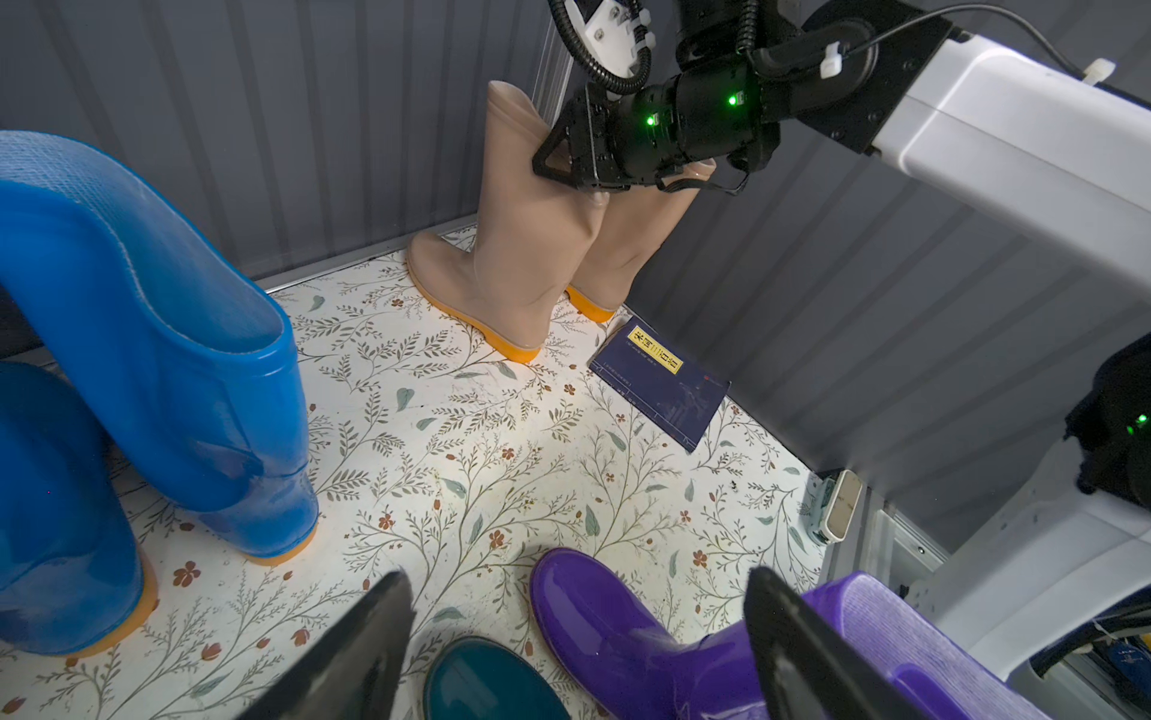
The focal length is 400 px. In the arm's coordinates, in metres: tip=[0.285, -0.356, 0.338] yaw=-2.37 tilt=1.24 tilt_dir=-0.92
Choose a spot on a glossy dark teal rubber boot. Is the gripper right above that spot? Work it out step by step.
Glossy dark teal rubber boot: at (481, 683)
Going straight down, the gripper lands at: (445, 710)
Offset right in the picture ≈ 0.020 m
Offset up in the picture ≈ 0.012 m
Picture right, in the arm's axes = (cos(yaw), sin(yaw)) = (cos(-2.37), sin(-2.37)) = (-0.717, -0.697)
Picture up, in the arm's axes = (-sin(yaw), cos(yaw)) = (0.697, -0.717)
Move = offset right × picture right + offset up × picture up = 0.020 × (-0.717, -0.697) + 0.012 × (0.697, -0.717) = (-0.006, -0.023) m
Target = tip + move = (0.285, -0.356) + (-0.006, -0.023) = (0.279, -0.379) m
Distance to move = √((-0.006)² + (-0.023)²) = 0.024 m
Lined up (within 0.02 m)? 0.024 ≥ 0.02, so no
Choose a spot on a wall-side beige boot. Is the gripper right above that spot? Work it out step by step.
Wall-side beige boot: at (497, 286)
Going straight down, the gripper lands at: (445, 710)
Offset right in the picture ≈ -0.025 m (measured in the arm's xy plane; from this camera angle, the point appears right of the landing spot)
Offset up in the picture ≈ 0.359 m
Picture right, in the arm's axes = (cos(yaw), sin(yaw)) = (cos(-2.37), sin(-2.37)) = (-0.717, -0.697)
Picture up, in the arm's axes = (-sin(yaw), cos(yaw)) = (0.697, -0.717)
Move = offset right × picture right + offset up × picture up = -0.025 × (-0.717, -0.697) + 0.359 × (0.697, -0.717) = (0.268, -0.240) m
Target = tip + move = (0.285, -0.356) + (0.268, -0.240) = (0.553, -0.596) m
Distance to move = √(0.268² + (-0.240)²) = 0.360 m
Lined up (within 0.02 m)? 0.360 ≥ 0.02, so no
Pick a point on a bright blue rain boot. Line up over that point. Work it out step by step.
Bright blue rain boot: at (169, 341)
Going straight down, the gripper lands at: (445, 710)
Offset right in the picture ≈ -0.145 m
Offset up in the picture ≈ 0.081 m
Picture right, in the arm's axes = (cos(yaw), sin(yaw)) = (cos(-2.37), sin(-2.37)) = (-0.717, -0.697)
Picture up, in the arm's axes = (-sin(yaw), cos(yaw)) = (0.697, -0.717)
Move = offset right × picture right + offset up × picture up = -0.145 × (-0.717, -0.697) + 0.081 × (0.697, -0.717) = (0.160, 0.043) m
Target = tip + move = (0.285, -0.356) + (0.160, 0.043) = (0.445, -0.313) m
Distance to move = √(0.160² + 0.043²) = 0.166 m
Lined up before moving (within 0.02 m)? 0.166 ≥ 0.02, so no
